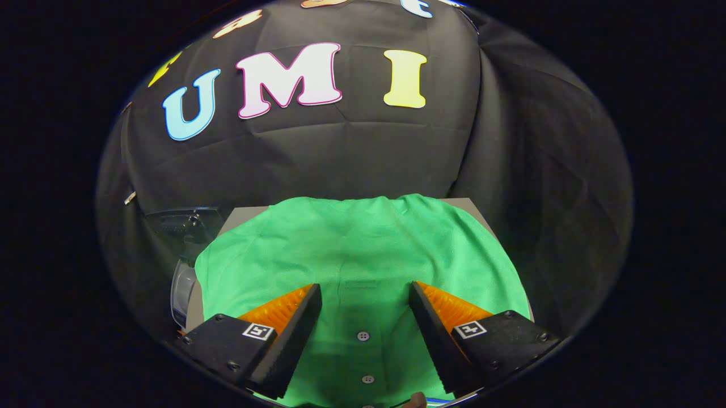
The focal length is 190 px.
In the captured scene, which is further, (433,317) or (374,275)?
(374,275)

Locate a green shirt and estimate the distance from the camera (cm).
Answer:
(363,249), 17.0 cm

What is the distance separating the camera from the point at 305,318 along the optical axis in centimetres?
9.3

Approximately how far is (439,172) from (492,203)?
0.933ft

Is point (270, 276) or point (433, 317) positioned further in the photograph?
point (270, 276)

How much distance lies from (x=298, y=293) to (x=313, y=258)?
0.049 metres

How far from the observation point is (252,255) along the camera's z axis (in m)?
0.159

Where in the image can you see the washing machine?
(184, 255)

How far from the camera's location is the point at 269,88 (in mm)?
415

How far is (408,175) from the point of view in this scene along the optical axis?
0.752m

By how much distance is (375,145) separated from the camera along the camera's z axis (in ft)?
2.117

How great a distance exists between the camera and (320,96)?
1.601 feet

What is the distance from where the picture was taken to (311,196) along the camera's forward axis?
72.7 cm

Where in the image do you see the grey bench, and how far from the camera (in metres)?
(238,215), 0.249 metres

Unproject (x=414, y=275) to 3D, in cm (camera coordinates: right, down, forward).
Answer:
(3.9, 6.2, 14.6)

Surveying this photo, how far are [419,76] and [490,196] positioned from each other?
2.031ft

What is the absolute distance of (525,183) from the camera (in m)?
0.493

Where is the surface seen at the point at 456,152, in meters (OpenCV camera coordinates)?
(0.372, -0.288, 0.683)

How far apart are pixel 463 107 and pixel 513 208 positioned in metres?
0.500
